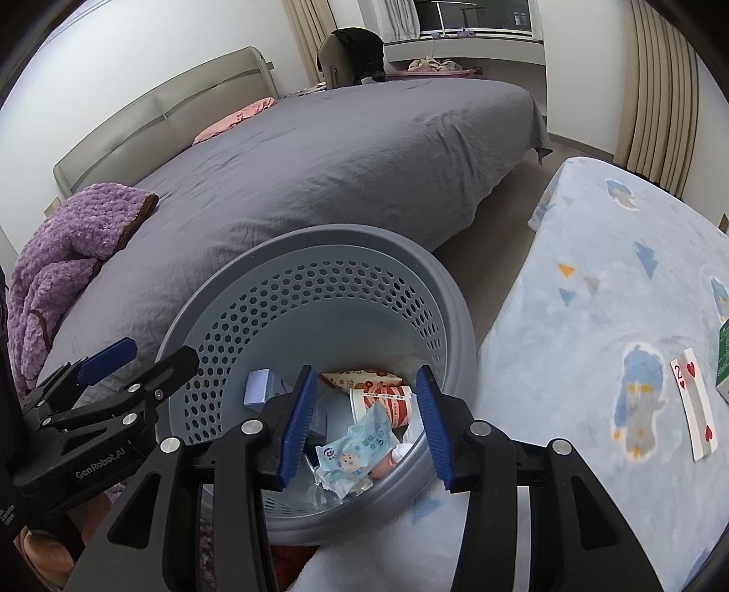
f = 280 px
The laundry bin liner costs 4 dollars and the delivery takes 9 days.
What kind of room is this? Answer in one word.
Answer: Bedroom
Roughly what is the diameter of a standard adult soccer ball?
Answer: About 22 centimetres
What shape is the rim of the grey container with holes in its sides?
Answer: The rim is round.
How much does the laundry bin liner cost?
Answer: 4 dollars
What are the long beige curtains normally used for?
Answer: They are used to cover windows and block out light.
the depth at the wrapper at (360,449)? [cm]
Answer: 29.2
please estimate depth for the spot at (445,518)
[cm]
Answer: 11.1
